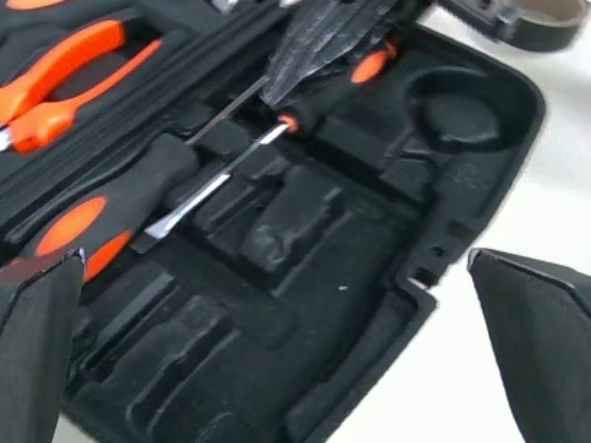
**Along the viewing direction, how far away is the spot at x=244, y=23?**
Around 289 mm.

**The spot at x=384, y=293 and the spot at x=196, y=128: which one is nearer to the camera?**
The spot at x=384, y=293.

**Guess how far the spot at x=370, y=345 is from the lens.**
Around 190 mm.

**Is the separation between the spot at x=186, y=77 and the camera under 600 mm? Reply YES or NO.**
YES.

